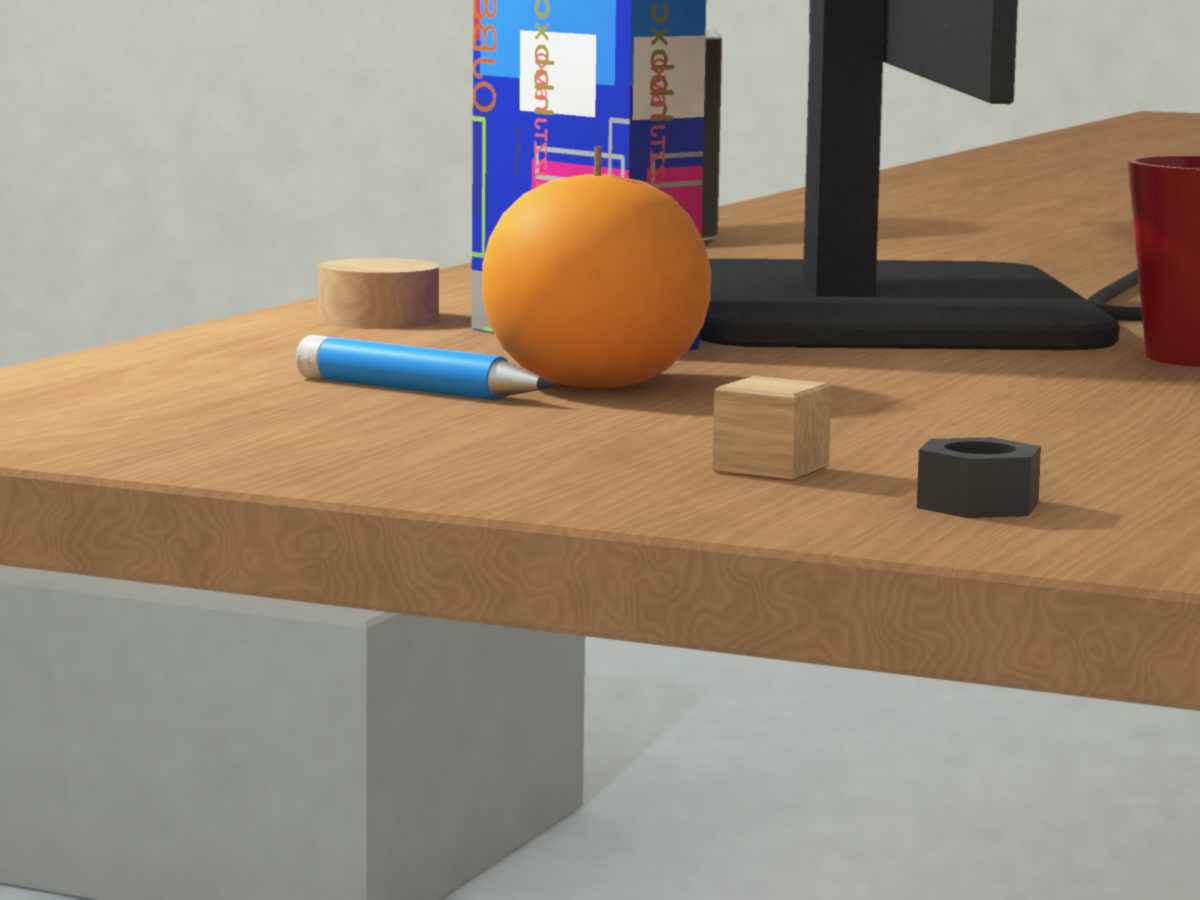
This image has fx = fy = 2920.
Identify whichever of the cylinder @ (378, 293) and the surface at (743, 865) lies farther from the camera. the surface at (743, 865)
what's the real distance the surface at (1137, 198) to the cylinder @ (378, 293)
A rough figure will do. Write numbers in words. one foot
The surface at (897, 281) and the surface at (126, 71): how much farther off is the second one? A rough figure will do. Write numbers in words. eight feet
